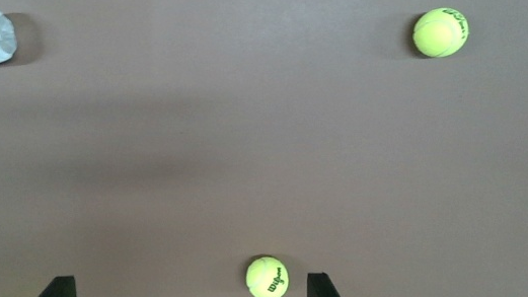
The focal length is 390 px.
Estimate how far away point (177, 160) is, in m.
0.635
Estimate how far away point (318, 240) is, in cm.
66.3
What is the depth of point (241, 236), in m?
0.664
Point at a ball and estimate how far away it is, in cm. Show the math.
Pixel: (442, 28)
Endpoints: (441, 8), (441, 57)
Size in the image = 57 - 8 = 49 px
Physical size ~ 6.5 cm
Depth = focal length * physical size / size in the image = 390 * 6.5 / 49 = 51.7 cm
